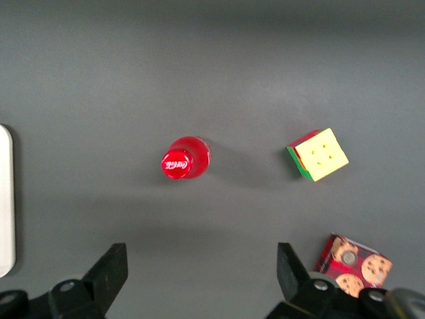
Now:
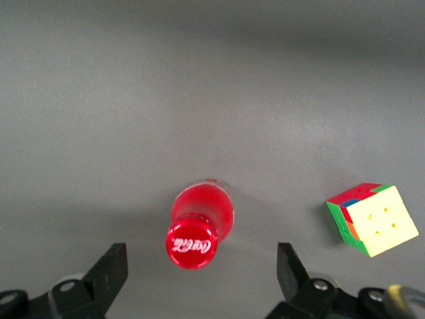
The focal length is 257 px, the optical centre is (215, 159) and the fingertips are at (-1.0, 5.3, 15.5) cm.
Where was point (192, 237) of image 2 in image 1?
[176, 160]
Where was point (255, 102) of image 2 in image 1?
[226, 74]
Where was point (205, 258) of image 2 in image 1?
[184, 172]
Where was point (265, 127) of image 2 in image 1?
[236, 93]
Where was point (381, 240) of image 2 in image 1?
[322, 169]
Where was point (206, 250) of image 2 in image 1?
[184, 167]
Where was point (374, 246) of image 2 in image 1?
[316, 173]
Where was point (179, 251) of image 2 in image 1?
[169, 169]
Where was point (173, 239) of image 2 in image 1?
[165, 162]
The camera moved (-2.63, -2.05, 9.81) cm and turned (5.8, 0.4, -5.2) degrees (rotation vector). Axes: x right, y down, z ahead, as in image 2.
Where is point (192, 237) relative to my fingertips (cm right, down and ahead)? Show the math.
In image 1: (176, 160)
Lens distortion: small
Corrected for the turn = (176, 160) rotated by (-5.8, -0.4, 5.2) degrees = (173, 182)
Parallax in y = 182 - 237 = -55 px
Pixels from centre = 182 - 159 = 23 px
Depth = (focal length * move down - pixels from centre * move ahead) / parallax = (257 * (-2.05) - 23 * 9.81) / (-55) = (-526.85 - 225.63) / (-55) = -752.48 / (-55) = 13.7 cm
Right of the camera = (x - centre x) * depth / focal length = (192 - 215) * 13.7 / 257 = -1.2 cm
Down from the camera = (y - centre y) * depth / focal length = (237 - 159) * 13.7 / 257 = 4.2 cm
From the fingertips = (right, down, depth) - fingertips = (-1.2, 4.2, 13.7) - (-1.0, 5.3, 15.5) = (-0.2, -1.1, -1.8) cm
Is that point where the fingertips would close? maybe
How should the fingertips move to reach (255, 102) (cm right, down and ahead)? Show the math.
In image 1: (226, 74)
Lens distortion: small
Corrected for the turn = (226, 74) rotated by (-5.8, -0.4, 5.2) degrees = (230, 103)
Parallax in x = 230 - 255 = -25 px
Pixels from centre = 230 - 215 = 15 px
Depth = (focal length * move right - pixels from centre * move ahead) / parallax = (257 * (-2.63) - 15 * 9.81) / (-25) = (-675.91 - 147.15) / (-25) = -823.06 / (-25) = 32.9 cm
Right of the camera = (x - centre x) * depth / focal length = (255 - 215) * 32.9 / 257 = 5.1 cm
Down from the camera = (y - centre y) * depth / focal length = (102 - 159) * 32.9 / 257 = -7.3 cm
From the fingertips = (right, down, depth) - fingertips = (5.1, -7.3, 32.9) - (-1.0, 5.3, 15.5) = (6.1, -12.6, 17.4) cm
Is that point where the fingertips would close? no
